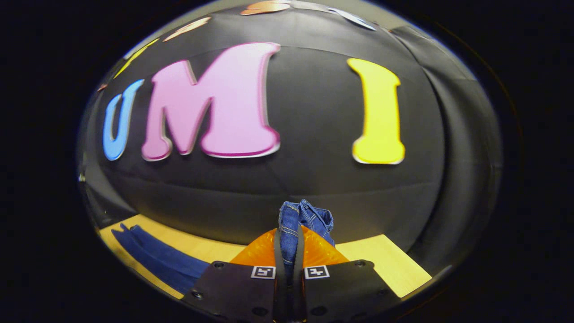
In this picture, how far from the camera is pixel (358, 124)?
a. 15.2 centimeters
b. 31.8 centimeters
b. 31.8 centimeters

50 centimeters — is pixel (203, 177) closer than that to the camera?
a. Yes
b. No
a. Yes

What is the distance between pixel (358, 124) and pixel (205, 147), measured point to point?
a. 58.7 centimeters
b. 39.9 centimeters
b. 39.9 centimeters

